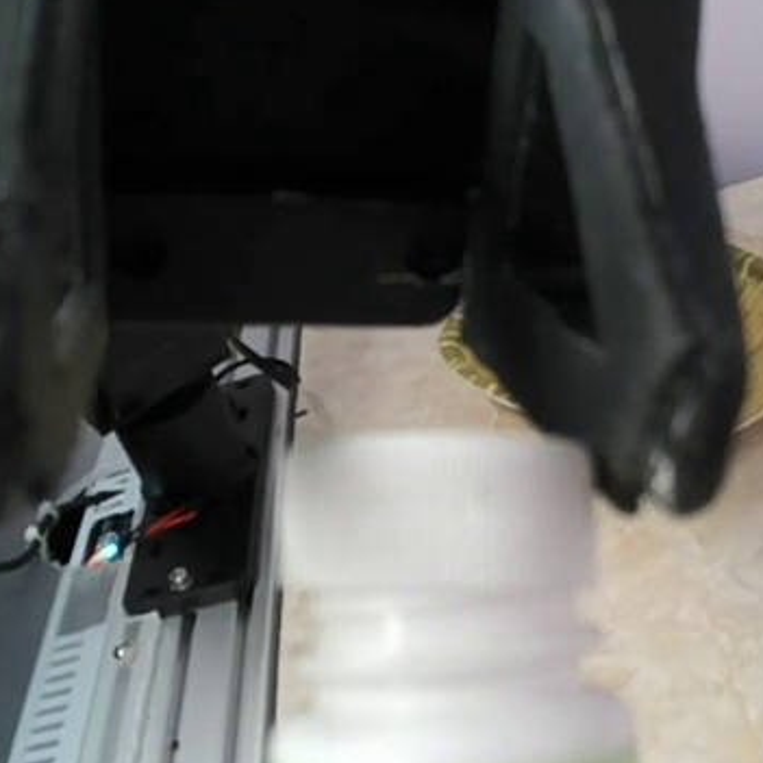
Physically, the white cap at (388, 511) is about 2.3cm in length.
Along the camera's viewing axis, the bottle at (435, 546) is 7.5cm out.
In camera coordinates, the white cap at (388, 511) has a depth of 7.6cm.
